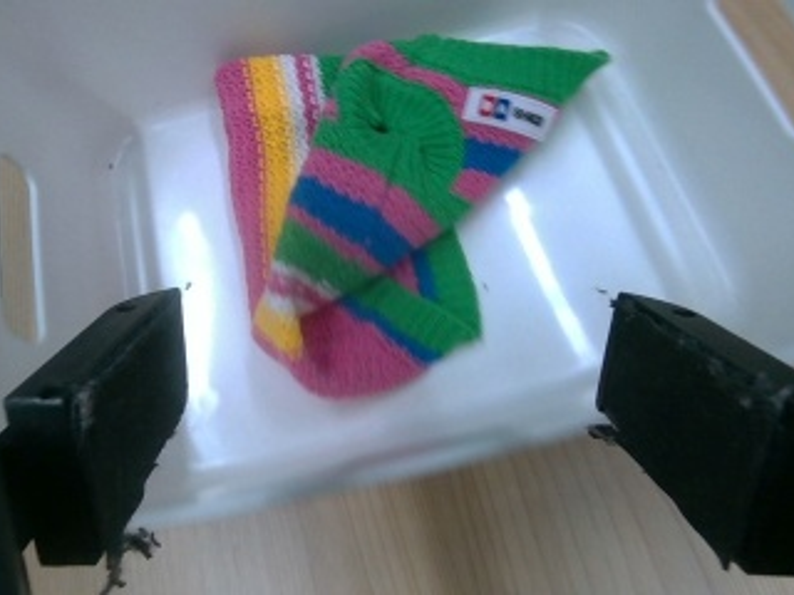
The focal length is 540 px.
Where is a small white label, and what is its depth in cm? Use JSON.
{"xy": [504, 110], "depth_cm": 23.0}
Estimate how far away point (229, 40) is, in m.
0.24
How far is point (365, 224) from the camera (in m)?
0.22
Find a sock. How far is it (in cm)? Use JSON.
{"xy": [440, 107], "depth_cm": 23.2}
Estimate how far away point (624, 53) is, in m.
0.25
